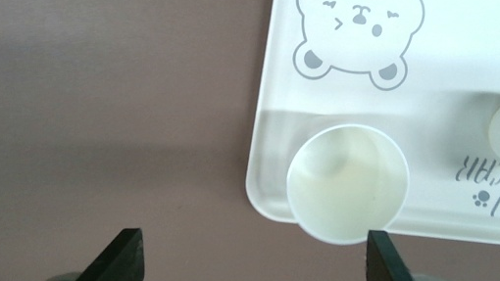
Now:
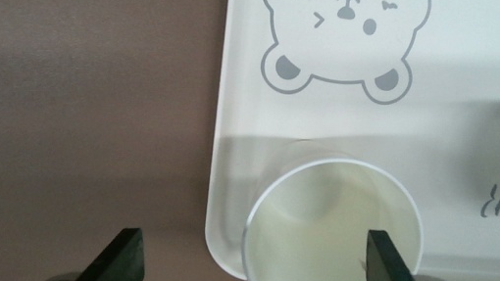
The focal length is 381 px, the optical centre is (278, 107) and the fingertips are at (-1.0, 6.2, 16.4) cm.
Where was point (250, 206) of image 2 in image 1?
[281, 165]
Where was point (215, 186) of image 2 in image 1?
[255, 147]
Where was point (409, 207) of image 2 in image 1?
[402, 167]
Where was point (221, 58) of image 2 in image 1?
[264, 50]
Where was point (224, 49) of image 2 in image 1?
[267, 43]
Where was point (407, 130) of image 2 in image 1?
[401, 111]
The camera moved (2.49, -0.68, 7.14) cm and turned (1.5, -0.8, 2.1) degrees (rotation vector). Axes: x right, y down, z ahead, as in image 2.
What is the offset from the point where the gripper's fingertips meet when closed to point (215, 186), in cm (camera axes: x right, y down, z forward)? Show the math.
Match in image 1: (255, 147)
Lens distortion: small
Corrected for the turn = (255, 147) rotated by (-1.5, 0.8, -2.1) degrees = (262, 158)
Shift in x = 262 - 215 = 47 px
Pixels from centre = 262 - 278 = -16 px
Depth = (focal length * move right - pixels from centre * move ahead) / shift = (381 * 2.49 - (-16) * 7.14) / 47 = (948.69 - (-114.24)) / 47 = 1062.93 / 47 = 22.6 cm
Right of the camera = (x - centre x) * depth / focal length = (215 - 278) * 22.6 / 381 = -3.7 cm
Down from the camera = (y - centre y) * depth / focal length = (186 - 107) * 22.6 / 381 = 4.7 cm
Offset = (right, down, depth) - fingertips = (-3.7, 4.7, 22.6) - (-1.0, 6.2, 16.4) = (-2.7, -1.5, 6.2) cm
Between the fingers? no
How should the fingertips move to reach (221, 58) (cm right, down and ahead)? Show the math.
Match in image 1: (264, 50)
Lens distortion: small
Corrected for the turn = (264, 50) rotated by (-1.5, 0.8, -2.1) degrees = (267, 61)
Shift in x = 267 - 221 = 46 px
Pixels from centre = 267 - 278 = -11 px
Depth = (focal length * move right - pixels from centre * move ahead) / shift = (381 * 2.49 - (-11) * 7.14) / 46 = (948.69 - (-78.54)) / 46 = 1027.23 / 46 = 22.3 cm
Right of the camera = (x - centre x) * depth / focal length = (221 - 278) * 22.3 / 381 = -3.3 cm
Down from the camera = (y - centre y) * depth / focal length = (58 - 107) * 22.3 / 381 = -2.9 cm
Offset = (right, down, depth) - fingertips = (-3.3, -2.9, 22.3) - (-1.0, 6.2, 16.4) = (-2.3, -9.1, 5.9) cm
Between the fingers? no
